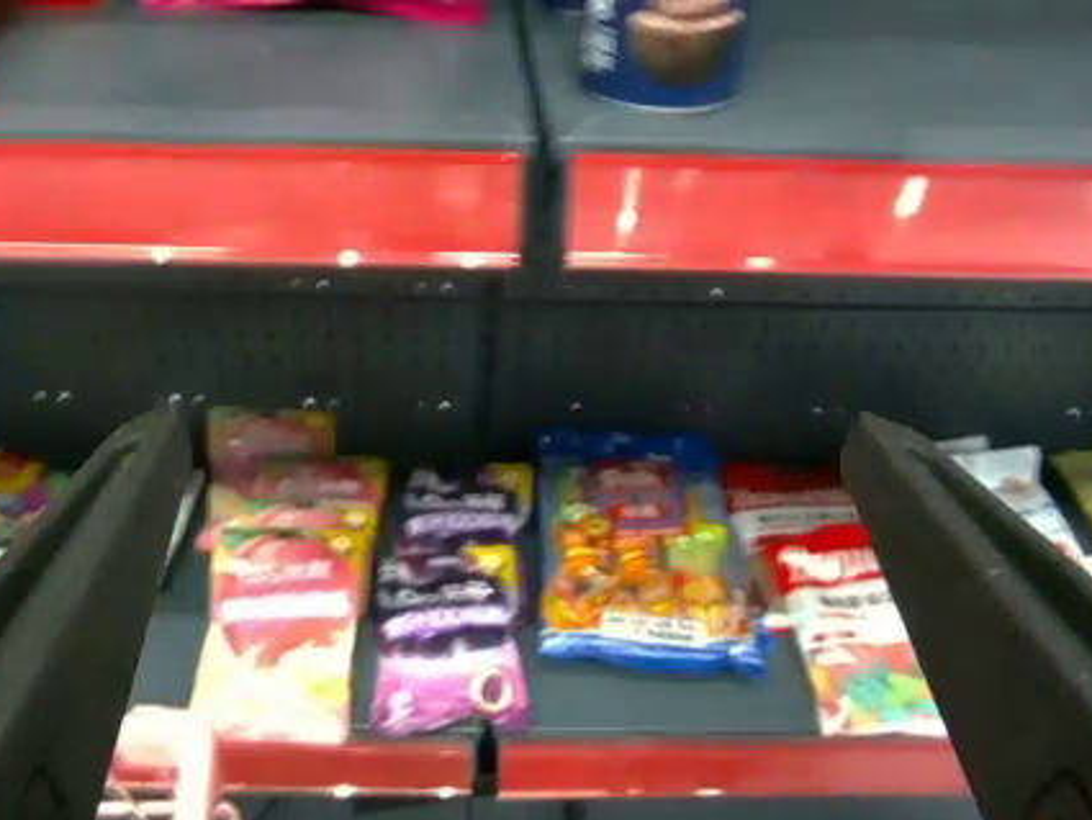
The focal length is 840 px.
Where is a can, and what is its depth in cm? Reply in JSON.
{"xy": [661, 47], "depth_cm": 30.2}
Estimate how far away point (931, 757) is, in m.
0.589
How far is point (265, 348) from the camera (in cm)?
69.6
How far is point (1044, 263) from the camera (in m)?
0.298
